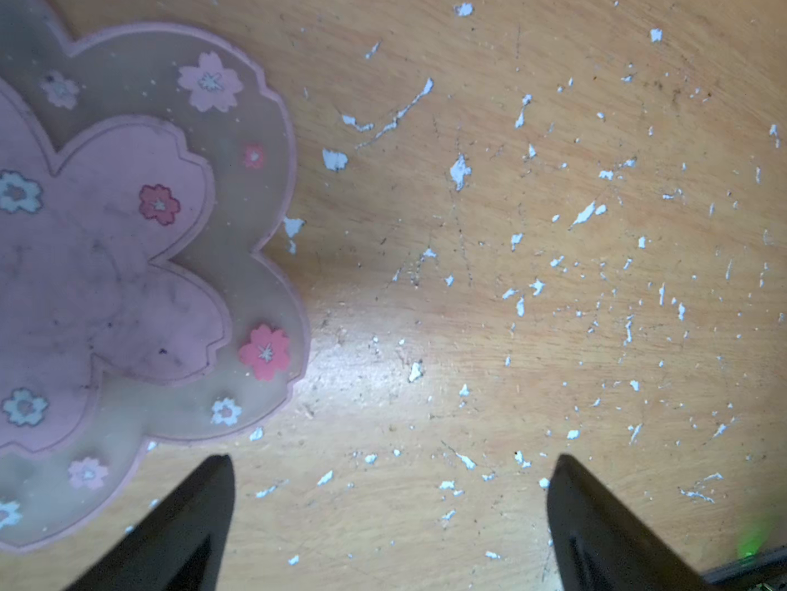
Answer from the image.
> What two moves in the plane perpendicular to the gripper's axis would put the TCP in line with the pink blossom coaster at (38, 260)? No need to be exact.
left 0.09 m and up 0.04 m
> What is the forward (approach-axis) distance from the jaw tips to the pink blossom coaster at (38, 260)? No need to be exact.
0.03 m
